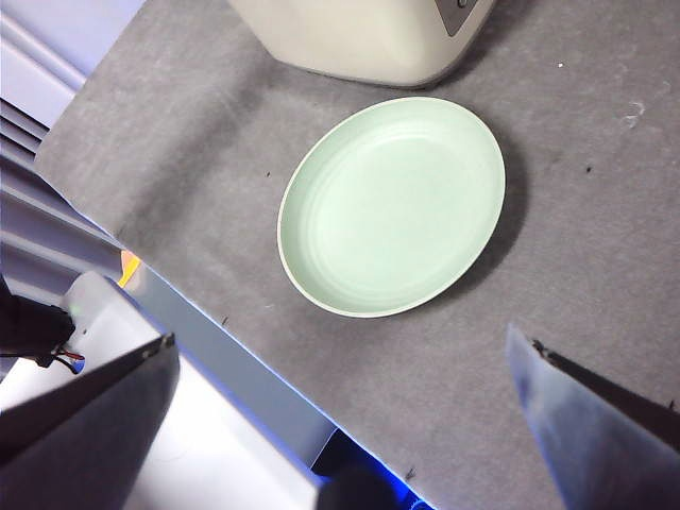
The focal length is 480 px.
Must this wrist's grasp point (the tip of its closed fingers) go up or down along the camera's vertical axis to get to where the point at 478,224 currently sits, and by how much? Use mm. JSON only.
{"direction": "up", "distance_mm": 47}

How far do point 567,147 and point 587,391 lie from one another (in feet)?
0.99

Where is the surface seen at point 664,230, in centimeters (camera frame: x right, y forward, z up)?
(19.5, 29.7, 1.4)

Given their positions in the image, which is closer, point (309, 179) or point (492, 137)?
point (492, 137)

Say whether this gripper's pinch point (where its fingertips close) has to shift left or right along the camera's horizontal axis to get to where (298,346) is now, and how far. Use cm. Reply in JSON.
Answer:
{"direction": "left", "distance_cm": 4.1}

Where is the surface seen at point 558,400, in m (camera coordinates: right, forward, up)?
(0.040, 0.091, -0.028)

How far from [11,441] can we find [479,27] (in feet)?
1.49

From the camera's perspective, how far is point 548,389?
0.309 feet

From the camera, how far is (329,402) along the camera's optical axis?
0.36m

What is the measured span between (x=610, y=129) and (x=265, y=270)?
298mm

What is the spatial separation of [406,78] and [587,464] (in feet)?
1.34

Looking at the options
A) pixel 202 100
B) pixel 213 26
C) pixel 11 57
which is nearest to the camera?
pixel 202 100

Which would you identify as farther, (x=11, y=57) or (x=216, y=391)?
(x=11, y=57)

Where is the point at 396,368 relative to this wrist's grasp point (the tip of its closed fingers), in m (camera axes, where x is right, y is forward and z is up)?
(0.035, 0.210, -0.057)

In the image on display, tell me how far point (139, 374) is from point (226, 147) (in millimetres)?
475

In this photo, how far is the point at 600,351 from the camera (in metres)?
0.29

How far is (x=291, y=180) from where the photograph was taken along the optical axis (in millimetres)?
433

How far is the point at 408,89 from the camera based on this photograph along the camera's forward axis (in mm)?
444

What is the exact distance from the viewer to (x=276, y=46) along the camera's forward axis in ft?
1.63

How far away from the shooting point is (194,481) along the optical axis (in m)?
0.05

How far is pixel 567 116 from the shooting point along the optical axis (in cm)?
35.3

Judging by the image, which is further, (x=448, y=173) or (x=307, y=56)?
(x=307, y=56)

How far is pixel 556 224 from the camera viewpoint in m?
0.33

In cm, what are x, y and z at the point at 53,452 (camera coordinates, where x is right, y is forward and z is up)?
(-4.2, 6.9, -2.8)

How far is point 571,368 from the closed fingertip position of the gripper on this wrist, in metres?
0.06

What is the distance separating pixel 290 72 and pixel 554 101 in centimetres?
29.0

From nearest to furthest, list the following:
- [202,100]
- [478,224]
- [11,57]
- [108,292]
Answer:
[478,224] → [108,292] → [202,100] → [11,57]
